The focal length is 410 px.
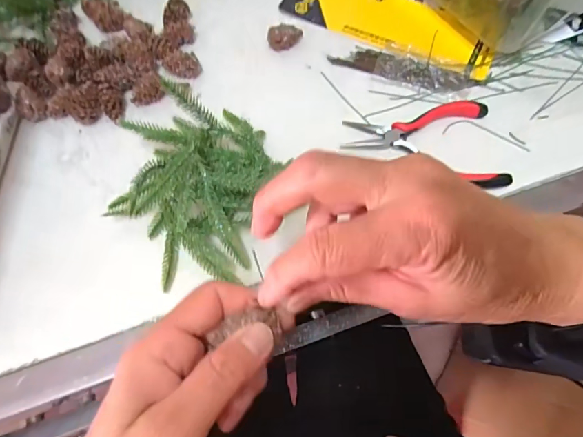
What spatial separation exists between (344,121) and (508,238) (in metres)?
0.230

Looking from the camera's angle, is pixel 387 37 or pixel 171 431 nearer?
pixel 171 431

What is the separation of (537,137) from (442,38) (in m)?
0.135

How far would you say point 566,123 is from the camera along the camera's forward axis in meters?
0.366

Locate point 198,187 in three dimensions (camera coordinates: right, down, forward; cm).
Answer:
(-6.9, -2.3, 30.1)

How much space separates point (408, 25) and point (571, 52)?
0.162 m

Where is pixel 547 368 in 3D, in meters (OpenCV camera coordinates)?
(0.125, 0.073, 0.198)

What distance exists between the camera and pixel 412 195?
0.492ft

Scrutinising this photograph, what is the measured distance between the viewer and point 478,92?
38.0 centimetres

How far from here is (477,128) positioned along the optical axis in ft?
1.197

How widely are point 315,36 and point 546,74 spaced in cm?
22.7

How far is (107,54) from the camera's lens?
1.237 ft

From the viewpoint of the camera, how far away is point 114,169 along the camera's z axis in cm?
35.5

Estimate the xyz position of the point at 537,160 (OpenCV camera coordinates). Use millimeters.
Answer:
(214, -51, 353)

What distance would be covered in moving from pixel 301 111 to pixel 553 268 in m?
0.267

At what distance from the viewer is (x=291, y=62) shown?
0.404 m

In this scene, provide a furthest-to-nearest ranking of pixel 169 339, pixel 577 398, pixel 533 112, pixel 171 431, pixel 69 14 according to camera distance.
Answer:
pixel 577 398 → pixel 69 14 → pixel 533 112 → pixel 169 339 → pixel 171 431

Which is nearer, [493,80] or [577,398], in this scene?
[493,80]

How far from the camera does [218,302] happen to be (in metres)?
0.200

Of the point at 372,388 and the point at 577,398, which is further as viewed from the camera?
the point at 577,398

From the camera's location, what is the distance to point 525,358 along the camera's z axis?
0.658 ft

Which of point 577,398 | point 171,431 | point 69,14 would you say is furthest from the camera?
point 577,398

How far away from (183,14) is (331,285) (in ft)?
1.166
